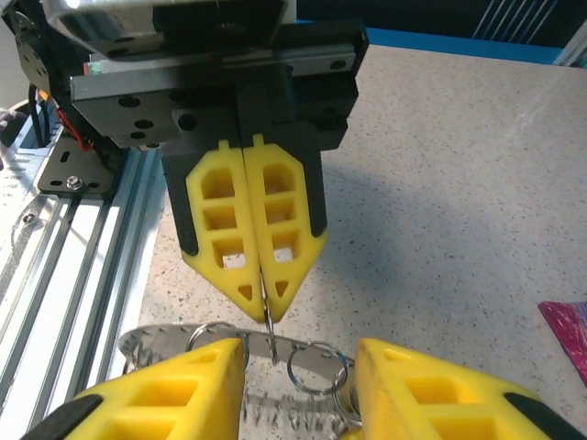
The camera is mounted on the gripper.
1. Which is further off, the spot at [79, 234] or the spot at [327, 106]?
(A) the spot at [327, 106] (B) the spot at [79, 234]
B
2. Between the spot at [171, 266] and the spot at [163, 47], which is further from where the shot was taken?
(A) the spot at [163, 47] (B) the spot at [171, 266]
B
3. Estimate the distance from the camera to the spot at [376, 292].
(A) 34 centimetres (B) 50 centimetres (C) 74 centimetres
A
